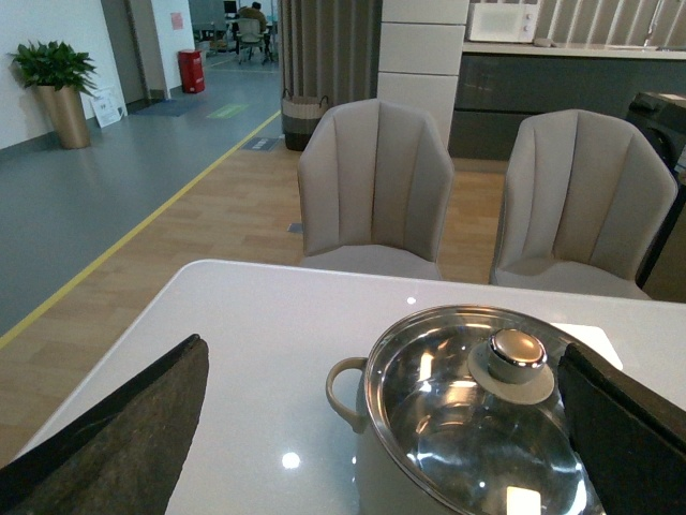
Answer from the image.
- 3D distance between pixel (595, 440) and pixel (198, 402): 3.3 inches
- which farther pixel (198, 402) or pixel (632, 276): pixel (632, 276)
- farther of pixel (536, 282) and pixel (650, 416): pixel (536, 282)
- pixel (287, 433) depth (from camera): 19.3 inches
